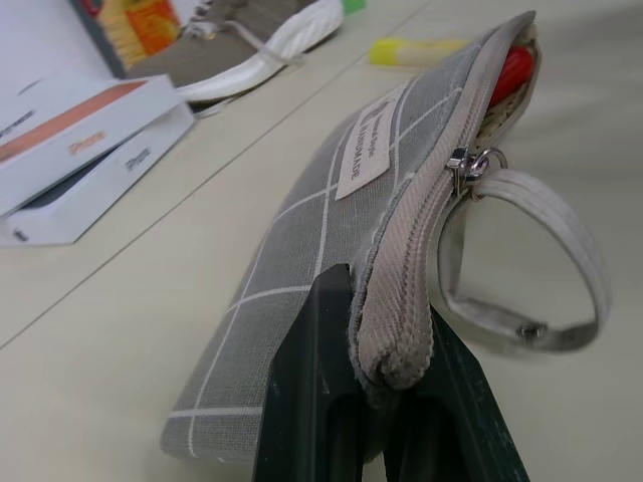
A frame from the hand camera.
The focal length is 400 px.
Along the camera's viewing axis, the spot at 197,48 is 38.6 cm out.
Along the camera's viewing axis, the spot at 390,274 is 6.7 cm out.
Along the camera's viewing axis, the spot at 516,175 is 7.8 cm out.
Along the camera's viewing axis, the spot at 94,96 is 35.7 cm out.
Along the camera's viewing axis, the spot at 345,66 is 37.9 cm out.
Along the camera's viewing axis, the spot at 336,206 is 13.3 cm out.
